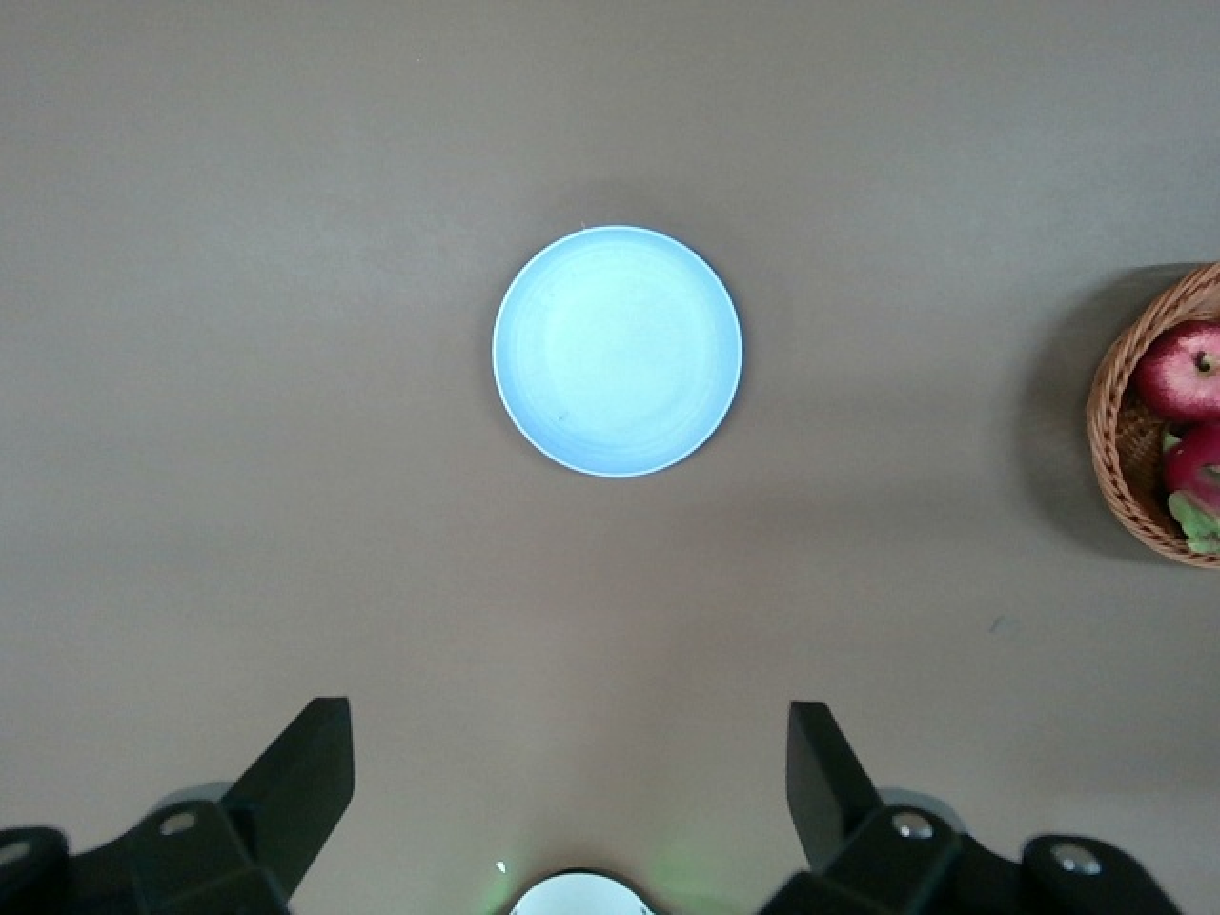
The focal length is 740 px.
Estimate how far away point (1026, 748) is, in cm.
67.7
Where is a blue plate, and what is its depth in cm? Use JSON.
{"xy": [618, 353], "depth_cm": 60.8}
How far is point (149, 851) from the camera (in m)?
0.100
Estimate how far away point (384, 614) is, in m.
0.667
